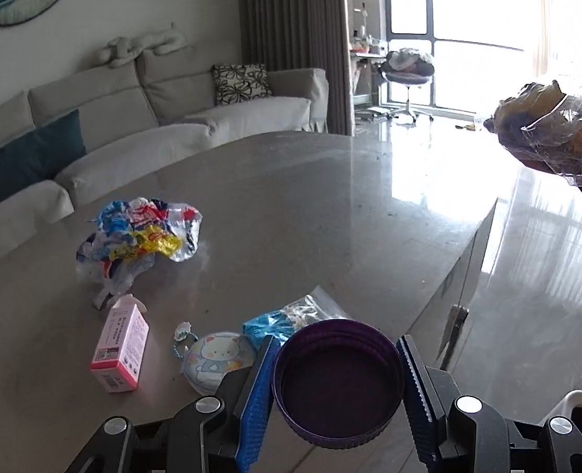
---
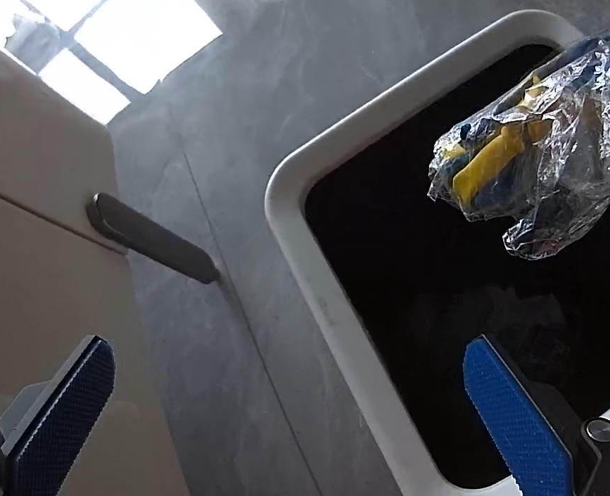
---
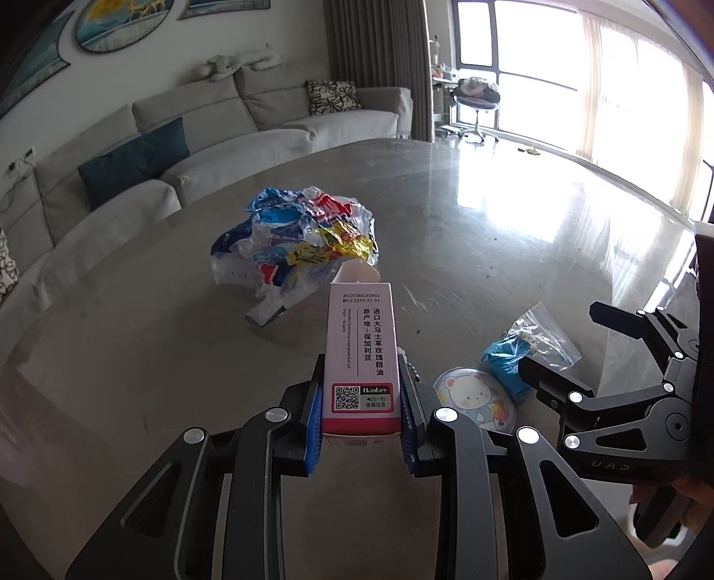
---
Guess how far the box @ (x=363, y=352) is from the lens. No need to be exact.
4 in
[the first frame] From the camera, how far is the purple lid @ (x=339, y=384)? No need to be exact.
4 in
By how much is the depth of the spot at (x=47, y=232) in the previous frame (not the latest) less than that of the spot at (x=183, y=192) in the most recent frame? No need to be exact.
22 in
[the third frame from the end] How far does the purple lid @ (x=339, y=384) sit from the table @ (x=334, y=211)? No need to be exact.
12 in
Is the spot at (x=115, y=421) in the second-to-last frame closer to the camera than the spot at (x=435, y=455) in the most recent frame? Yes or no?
No
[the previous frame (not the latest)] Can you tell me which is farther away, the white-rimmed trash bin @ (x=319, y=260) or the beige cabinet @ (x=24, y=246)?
The beige cabinet
